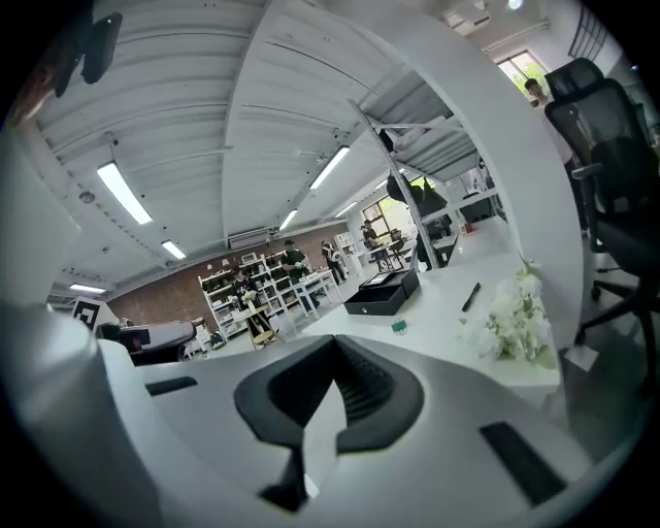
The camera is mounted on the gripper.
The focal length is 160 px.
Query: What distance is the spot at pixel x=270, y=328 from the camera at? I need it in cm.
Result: ~231 centimetres
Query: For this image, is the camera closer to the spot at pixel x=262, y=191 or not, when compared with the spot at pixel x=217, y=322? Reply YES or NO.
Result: YES
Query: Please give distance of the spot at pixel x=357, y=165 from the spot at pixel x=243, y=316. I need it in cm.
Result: ~392 centimetres
